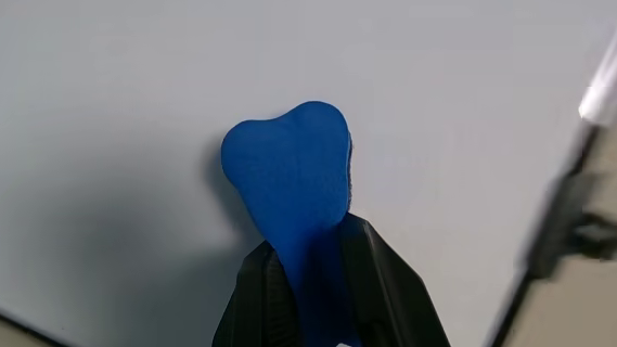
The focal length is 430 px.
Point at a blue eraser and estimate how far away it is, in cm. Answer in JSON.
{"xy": [286, 164], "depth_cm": 12.6}
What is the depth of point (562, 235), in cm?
15.3
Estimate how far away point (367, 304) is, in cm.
8.8
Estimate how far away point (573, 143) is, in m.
0.150
